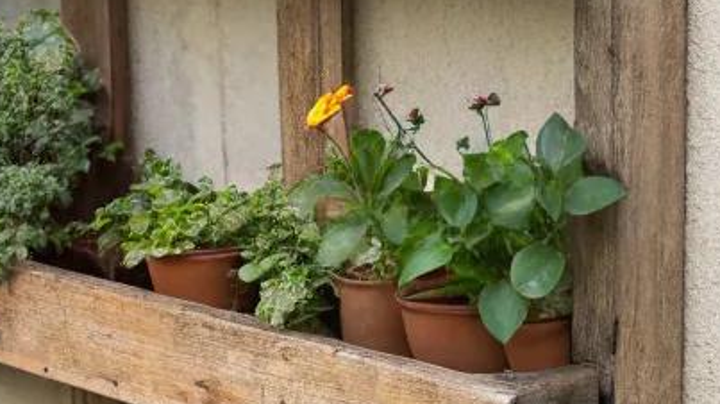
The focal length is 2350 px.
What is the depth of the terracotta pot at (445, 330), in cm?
215.2
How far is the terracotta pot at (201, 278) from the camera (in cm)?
247.7
